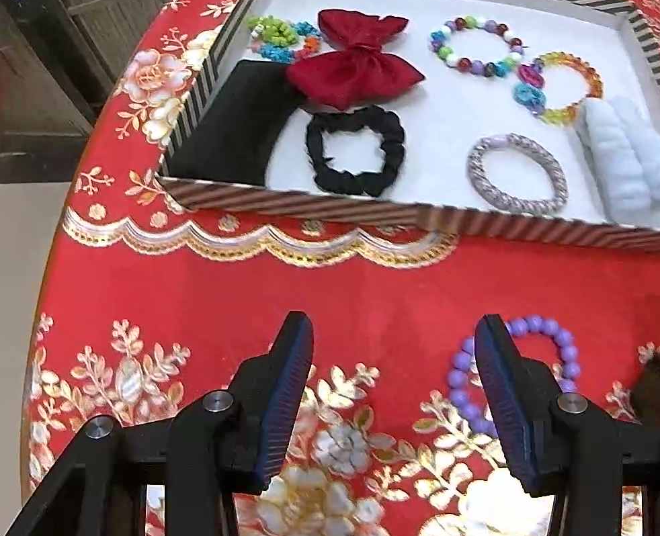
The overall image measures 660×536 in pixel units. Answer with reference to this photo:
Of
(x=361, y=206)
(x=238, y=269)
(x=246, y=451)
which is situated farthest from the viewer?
(x=238, y=269)

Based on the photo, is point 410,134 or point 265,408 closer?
point 265,408

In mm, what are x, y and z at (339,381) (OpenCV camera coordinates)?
(4, 58, 206)

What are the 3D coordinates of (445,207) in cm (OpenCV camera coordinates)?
(5.4, -2.8, 18.8)

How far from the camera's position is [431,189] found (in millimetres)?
230

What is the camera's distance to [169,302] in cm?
23.1

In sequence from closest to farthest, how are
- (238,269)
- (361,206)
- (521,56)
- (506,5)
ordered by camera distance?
(361,206), (238,269), (521,56), (506,5)

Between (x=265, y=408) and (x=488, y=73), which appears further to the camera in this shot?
(x=488, y=73)

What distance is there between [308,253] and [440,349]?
8.8 centimetres

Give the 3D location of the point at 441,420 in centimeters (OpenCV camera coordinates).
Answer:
(5.3, 7.8, 19.2)

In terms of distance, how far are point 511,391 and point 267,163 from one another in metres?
0.20

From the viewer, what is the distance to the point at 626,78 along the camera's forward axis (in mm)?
241

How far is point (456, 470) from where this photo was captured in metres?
0.18

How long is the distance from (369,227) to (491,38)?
185 mm

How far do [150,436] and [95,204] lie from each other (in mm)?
224

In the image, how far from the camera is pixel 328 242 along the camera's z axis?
23.0 cm

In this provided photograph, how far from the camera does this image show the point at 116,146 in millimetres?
264

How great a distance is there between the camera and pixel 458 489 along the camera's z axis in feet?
0.59

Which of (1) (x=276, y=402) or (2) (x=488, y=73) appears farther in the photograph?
(2) (x=488, y=73)

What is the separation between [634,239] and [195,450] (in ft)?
0.74

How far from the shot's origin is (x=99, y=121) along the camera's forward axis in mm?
269

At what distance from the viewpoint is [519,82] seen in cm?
24.8

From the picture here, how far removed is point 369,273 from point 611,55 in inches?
10.75
